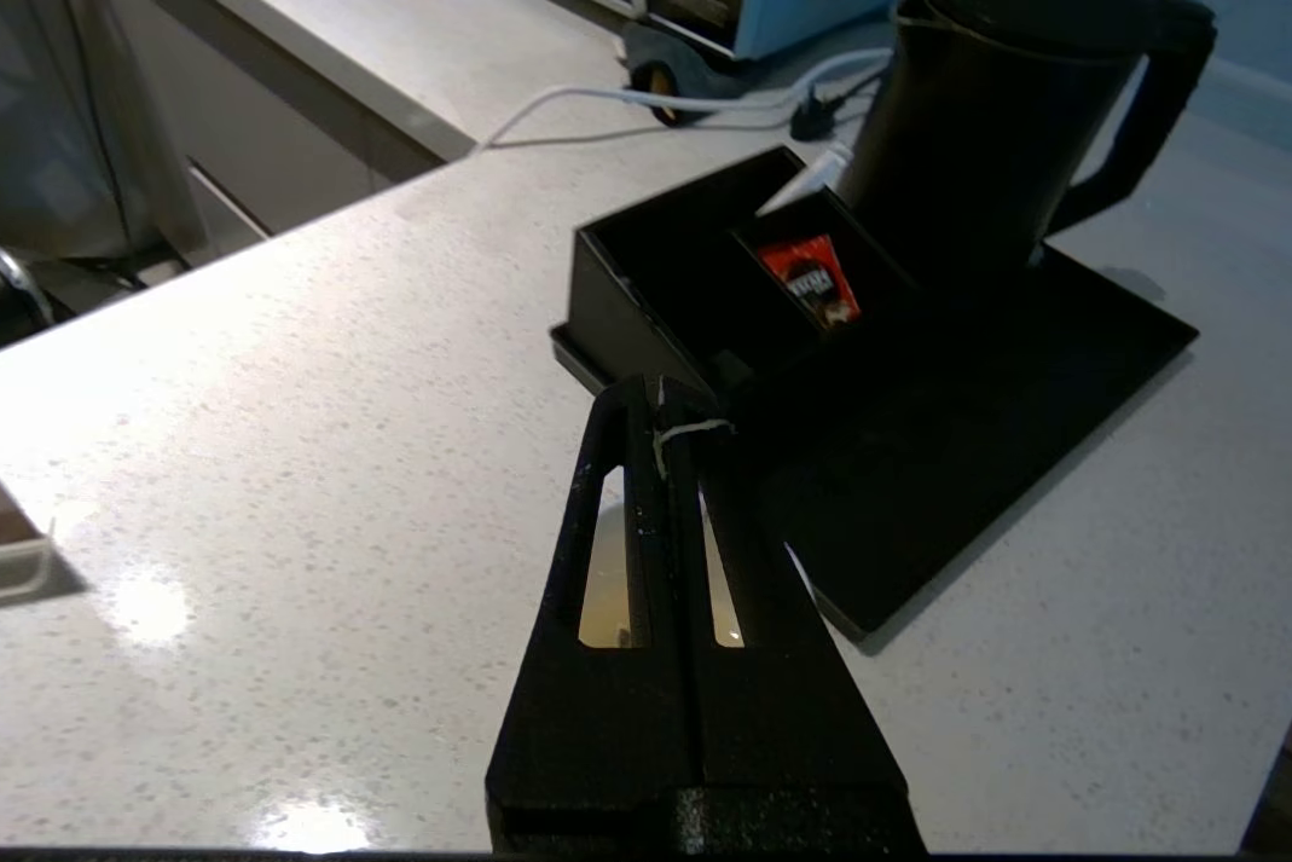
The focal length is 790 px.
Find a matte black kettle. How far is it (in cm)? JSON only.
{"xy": [1010, 68], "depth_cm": 37.6}
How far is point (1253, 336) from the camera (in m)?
0.533
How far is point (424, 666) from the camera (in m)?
0.344
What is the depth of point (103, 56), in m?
1.278
